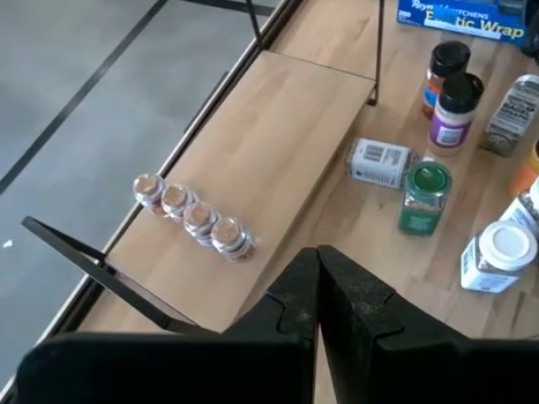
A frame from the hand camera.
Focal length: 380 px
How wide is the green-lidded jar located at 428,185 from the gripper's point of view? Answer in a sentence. The green-lidded jar located at 428,185 is approximately 4.0 centimetres in width.
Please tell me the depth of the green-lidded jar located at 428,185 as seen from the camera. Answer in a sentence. The range from the camera to the green-lidded jar located at 428,185 is 38.0 centimetres.
